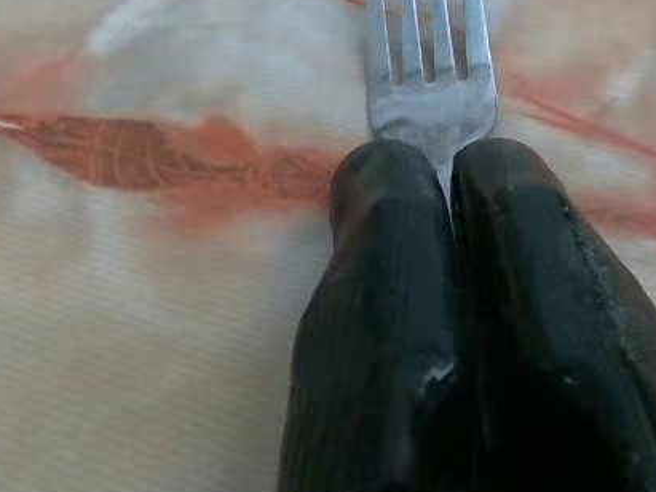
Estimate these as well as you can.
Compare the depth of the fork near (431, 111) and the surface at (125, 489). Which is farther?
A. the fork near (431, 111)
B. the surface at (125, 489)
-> A
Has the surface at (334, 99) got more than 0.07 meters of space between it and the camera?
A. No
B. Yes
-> B
